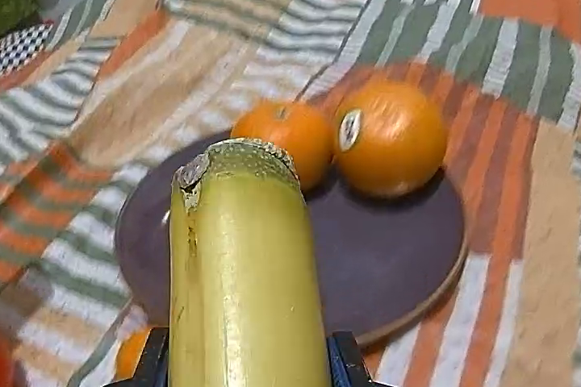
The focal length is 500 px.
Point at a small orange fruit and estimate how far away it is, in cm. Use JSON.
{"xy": [389, 125], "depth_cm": 25.7}
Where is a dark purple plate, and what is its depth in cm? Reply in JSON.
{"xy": [384, 255], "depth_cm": 25.2}
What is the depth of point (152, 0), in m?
0.48
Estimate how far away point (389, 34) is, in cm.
41.0
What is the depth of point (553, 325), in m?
0.19
